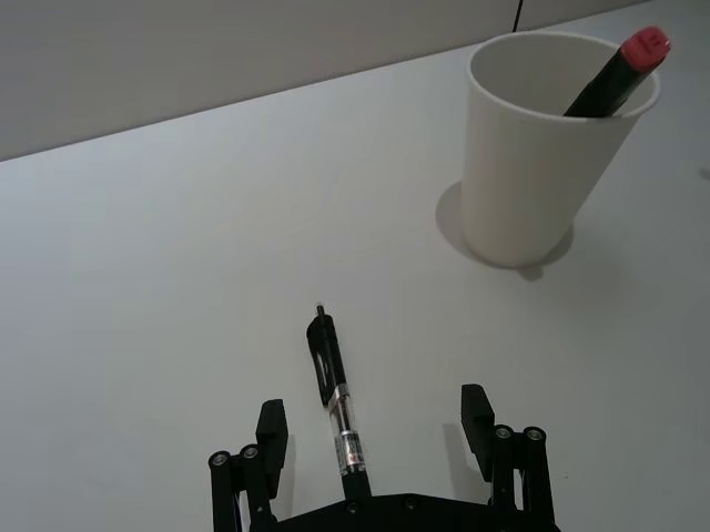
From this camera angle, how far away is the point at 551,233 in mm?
262

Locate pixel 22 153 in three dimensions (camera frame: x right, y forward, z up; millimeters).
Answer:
(-271, 351, 86)

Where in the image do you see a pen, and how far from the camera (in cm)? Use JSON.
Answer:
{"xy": [337, 411], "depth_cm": 22.0}

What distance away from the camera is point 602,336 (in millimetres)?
259

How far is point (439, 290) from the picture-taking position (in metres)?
0.272

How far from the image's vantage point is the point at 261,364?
0.773 feet

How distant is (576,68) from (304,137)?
210 millimetres

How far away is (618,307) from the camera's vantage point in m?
0.273

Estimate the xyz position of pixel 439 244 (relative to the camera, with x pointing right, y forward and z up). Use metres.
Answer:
(0.056, 0.296, 0.010)

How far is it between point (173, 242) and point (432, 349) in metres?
0.179

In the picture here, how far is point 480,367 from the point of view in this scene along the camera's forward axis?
0.792ft

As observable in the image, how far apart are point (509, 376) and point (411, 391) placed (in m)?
0.057

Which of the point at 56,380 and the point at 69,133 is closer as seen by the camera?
the point at 56,380

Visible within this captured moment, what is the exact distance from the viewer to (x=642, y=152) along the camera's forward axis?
0.378 m

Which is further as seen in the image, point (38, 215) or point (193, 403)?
point (38, 215)

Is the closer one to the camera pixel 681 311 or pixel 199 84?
pixel 681 311

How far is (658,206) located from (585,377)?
17.6 centimetres

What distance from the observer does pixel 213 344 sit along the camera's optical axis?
241mm
